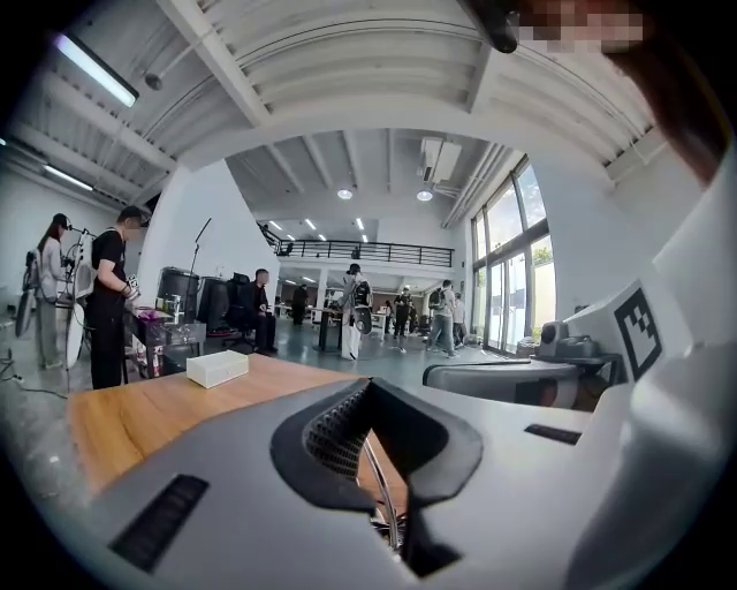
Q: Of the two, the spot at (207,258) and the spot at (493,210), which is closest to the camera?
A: the spot at (207,258)
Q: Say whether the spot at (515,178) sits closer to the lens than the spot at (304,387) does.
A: no
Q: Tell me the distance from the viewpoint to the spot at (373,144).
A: 4.55 m
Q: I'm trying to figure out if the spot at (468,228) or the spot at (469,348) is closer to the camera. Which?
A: the spot at (469,348)
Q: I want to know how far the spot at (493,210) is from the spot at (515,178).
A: 1.29 m
